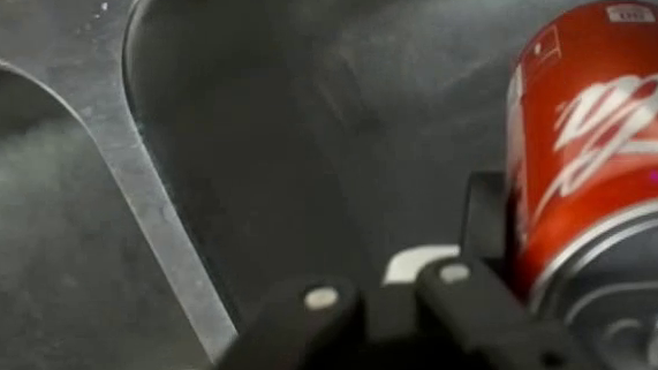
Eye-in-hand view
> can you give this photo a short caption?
a red soda can beside a dark gripper over a grey metal basin.
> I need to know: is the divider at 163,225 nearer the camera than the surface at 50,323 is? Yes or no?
Yes.
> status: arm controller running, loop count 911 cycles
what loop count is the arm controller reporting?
it's reporting 911 cycles.
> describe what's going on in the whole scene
a wrist camera looks down into a dull grey metal basin, with a raised curved ridge running down the left side. a red can with white lettering is on the right, partly cut off by the edge of the frame. dark gripper fingers show at the bottom, and there's a small white thing near them.
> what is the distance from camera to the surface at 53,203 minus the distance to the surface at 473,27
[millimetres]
Roughly 194 mm farther from the camera.
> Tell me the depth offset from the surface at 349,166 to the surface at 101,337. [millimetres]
188 mm more distance.
